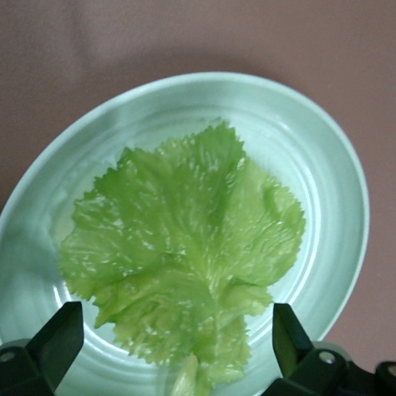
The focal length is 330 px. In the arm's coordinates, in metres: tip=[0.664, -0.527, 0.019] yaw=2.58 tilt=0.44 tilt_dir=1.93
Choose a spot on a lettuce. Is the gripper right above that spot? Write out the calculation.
Lettuce: pixel (186, 237)
Going straight down, the gripper lands at: (177, 321)
Error right in the image ≈ 0.006 m
Error up in the image ≈ 0.047 m
Image right, in the arm's axes = (cos(yaw), sin(yaw)) = (cos(2.58), sin(2.58)) = (-0.846, 0.533)
Image up, in the arm's axes = (-sin(yaw), cos(yaw)) = (-0.533, -0.846)
Move = error right × image right + error up × image up = 0.006 × (-0.846, 0.533) + 0.047 × (-0.533, -0.846) = (-0.030, -0.037) m
Target = tip + move = (0.664, -0.527) + (-0.030, -0.037) = (0.634, -0.564) m
Length of the move = √((-0.030)² + (-0.037)²) = 0.048 m
Lined up (within 0.02 m)? 0.048 ≥ 0.02, so no
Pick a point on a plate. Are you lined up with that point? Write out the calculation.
Plate: pixel (332, 161)
Going straight down, the gripper lands at: (177, 321)
Error right in the image ≈ 0.089 m
Error up in the image ≈ 0.073 m
Image right, in the arm's axes = (cos(yaw), sin(yaw)) = (cos(2.58), sin(2.58)) = (-0.846, 0.533)
Image up, in the arm's axes = (-sin(yaw), cos(yaw)) = (-0.533, -0.846)
Move = error right × image right + error up × image up = 0.089 × (-0.846, 0.533) + 0.073 × (-0.533, -0.846) = (-0.114, -0.014) m
Target = tip + move = (0.664, -0.527) + (-0.114, -0.014) = (0.550, -0.541) m
Length of the move = √((-0.114)² + (-0.014)²) = 0.115 m
Lined up (within 0.02 m)? 0.115 ≥ 0.02, so no
